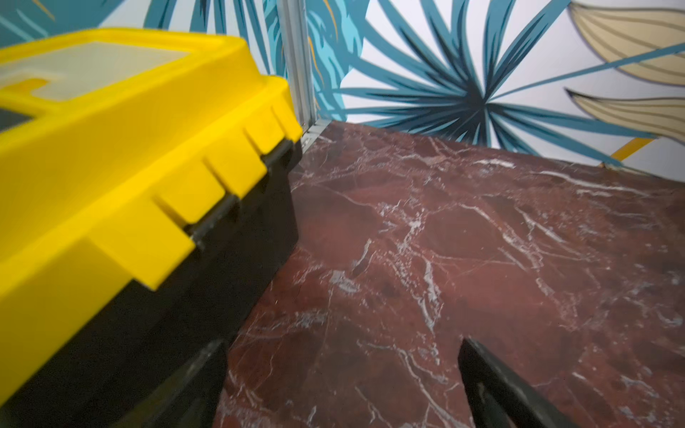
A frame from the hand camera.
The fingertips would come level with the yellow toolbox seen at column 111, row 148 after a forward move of 27 mm.
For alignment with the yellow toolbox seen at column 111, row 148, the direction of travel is left.
